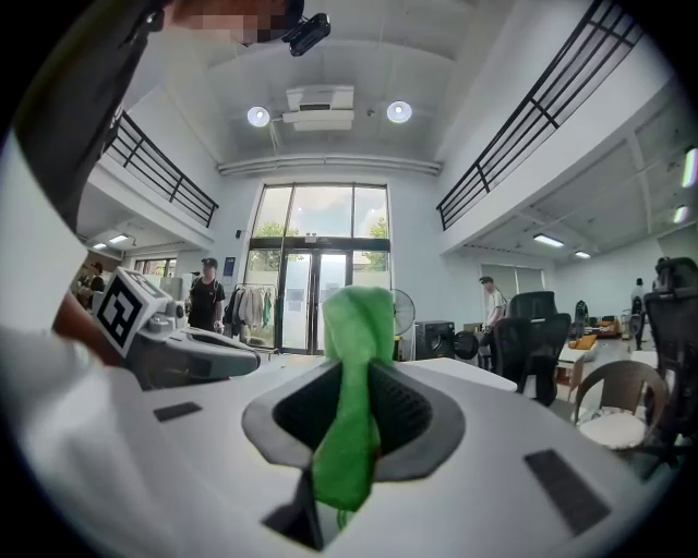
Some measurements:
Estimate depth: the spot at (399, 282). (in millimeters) 3501
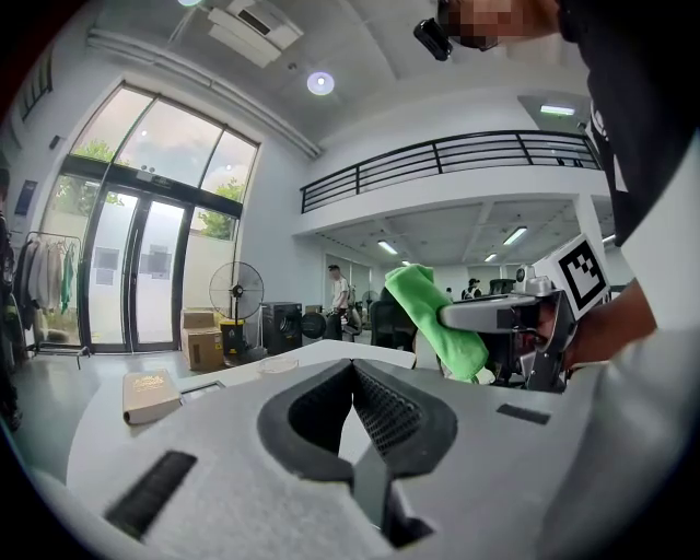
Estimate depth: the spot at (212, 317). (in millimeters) 2064
